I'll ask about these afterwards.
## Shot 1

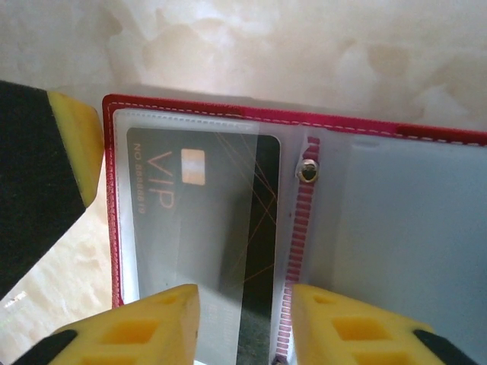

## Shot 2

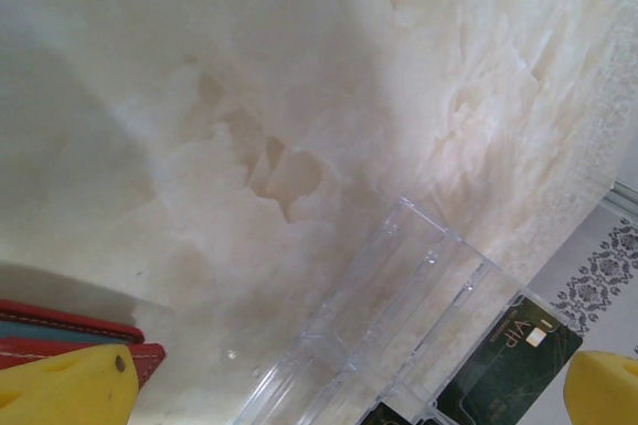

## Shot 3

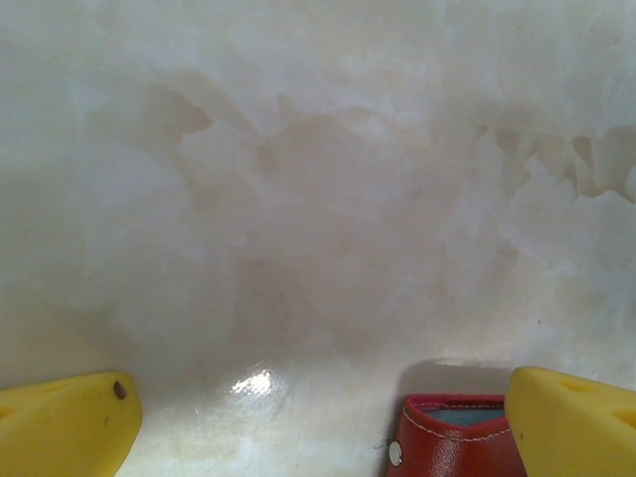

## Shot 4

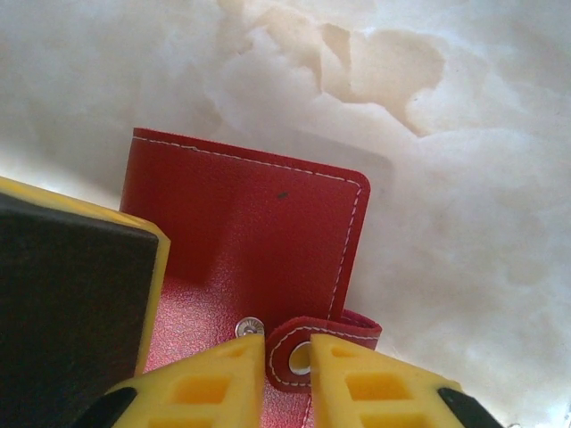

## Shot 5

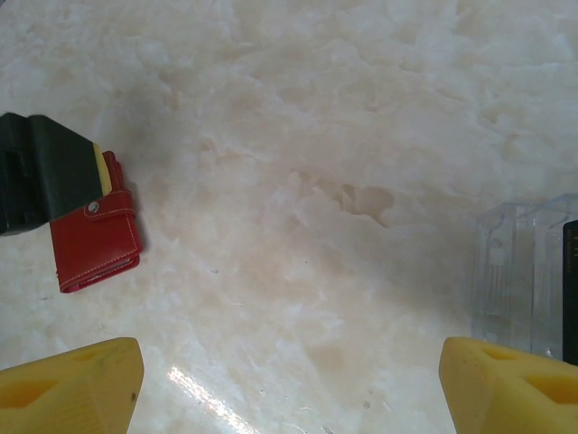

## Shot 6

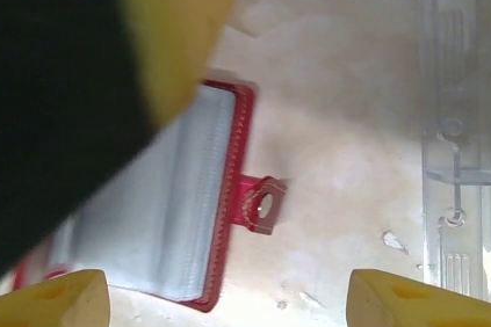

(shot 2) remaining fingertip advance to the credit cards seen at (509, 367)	135 mm.
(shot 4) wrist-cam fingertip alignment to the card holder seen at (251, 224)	Left: 10 mm, then up: 27 mm.
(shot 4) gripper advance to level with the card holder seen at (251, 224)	22 mm.
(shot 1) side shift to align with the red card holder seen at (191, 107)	Left: 18 mm.
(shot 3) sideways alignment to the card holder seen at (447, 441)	Right: 37 mm.
